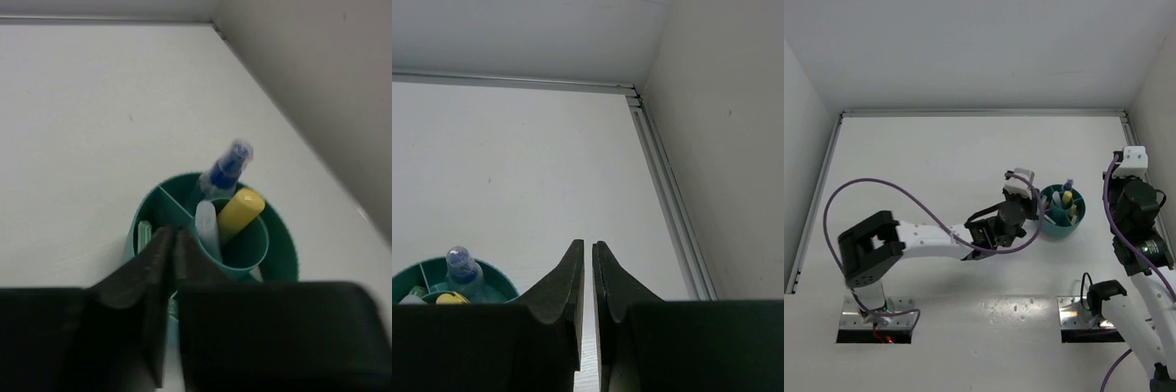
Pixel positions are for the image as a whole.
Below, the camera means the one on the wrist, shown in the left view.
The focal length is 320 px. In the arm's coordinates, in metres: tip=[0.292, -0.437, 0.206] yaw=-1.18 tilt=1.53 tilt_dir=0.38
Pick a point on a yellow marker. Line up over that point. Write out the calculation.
Yellow marker: pixel (241, 211)
Spot straight below the gripper: (111, 336)
Offset right in the picture ≈ 0.066 m
Offset up in the picture ≈ 0.060 m
Picture right, in the arm's axes = (cos(yaw), sin(yaw)) = (cos(-1.18), sin(-1.18)) = (0.381, -0.925)
Picture up, in the arm's axes = (-sin(yaw), cos(yaw)) = (0.925, 0.381)
Move = offset right × picture right + offset up × picture up = 0.066 × (0.381, -0.925) + 0.060 × (0.925, 0.381) = (0.081, -0.038) m
Target = tip + move = (0.292, -0.437) + (0.081, -0.038) = (0.373, -0.475) m
Distance to move = √(0.081² + (-0.038)²) = 0.089 m
Already lined up (within 0.02 m)? 0.089 ≥ 0.02, so no
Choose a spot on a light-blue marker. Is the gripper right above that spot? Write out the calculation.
Light-blue marker: pixel (206, 224)
Spot straight below the gripper: (111, 336)
Offset right in the picture ≈ 0.040 m
Offset up in the picture ≈ 0.047 m
Picture right, in the arm's axes = (cos(yaw), sin(yaw)) = (cos(-1.18), sin(-1.18)) = (0.381, -0.925)
Picture up, in the arm's axes = (-sin(yaw), cos(yaw)) = (0.925, 0.381)
Move = offset right × picture right + offset up × picture up = 0.040 × (0.381, -0.925) + 0.047 × (0.925, 0.381) = (0.059, -0.019) m
Target = tip + move = (0.292, -0.437) + (0.059, -0.019) = (0.351, -0.456) m
Distance to move = √(0.059² + (-0.019)²) = 0.062 m
Lined up (within 0.02 m)? 0.062 ≥ 0.02, so no
